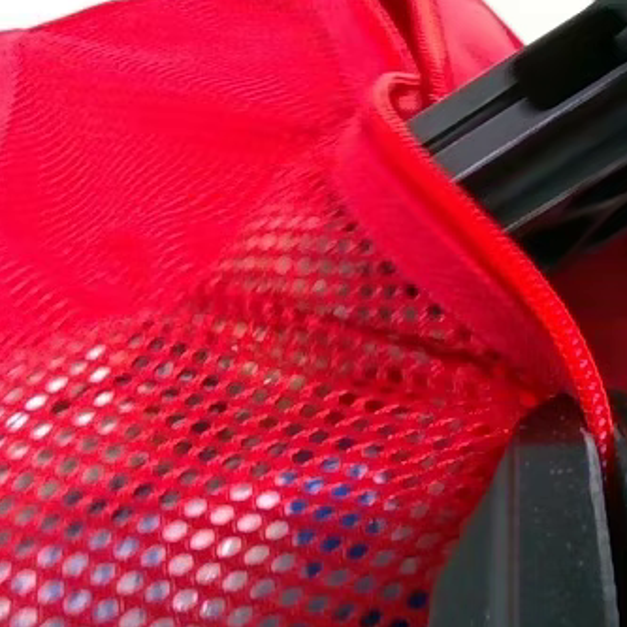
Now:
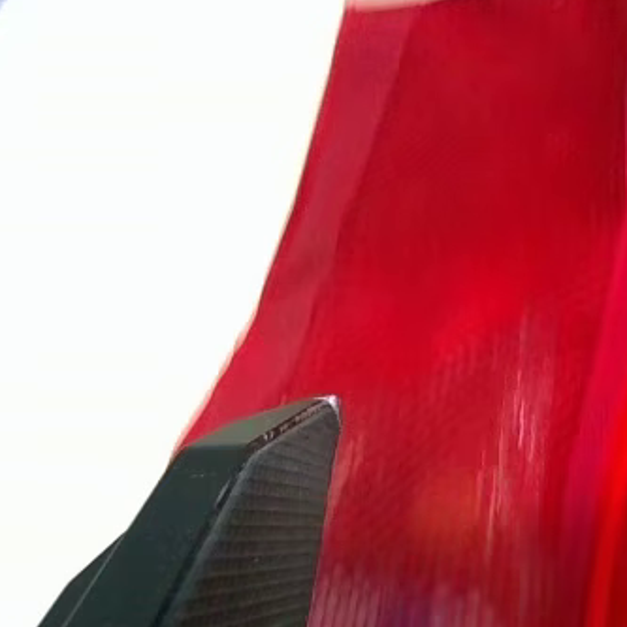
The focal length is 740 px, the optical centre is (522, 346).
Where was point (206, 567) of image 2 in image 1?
on the gripper
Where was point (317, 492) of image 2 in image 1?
on the gripper
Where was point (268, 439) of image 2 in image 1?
on the gripper
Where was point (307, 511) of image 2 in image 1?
on the gripper
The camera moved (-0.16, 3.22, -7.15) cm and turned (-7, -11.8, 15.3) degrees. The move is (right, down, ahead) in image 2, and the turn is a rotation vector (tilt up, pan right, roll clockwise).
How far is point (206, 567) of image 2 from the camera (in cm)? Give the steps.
Match in image 1: it moves with the camera, so can't triangulate
Estimated depth ≈ 6.2 cm
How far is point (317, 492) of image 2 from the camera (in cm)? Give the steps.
Match in image 1: it moves with the camera, so can't triangulate
Estimated depth ≈ 9.2 cm
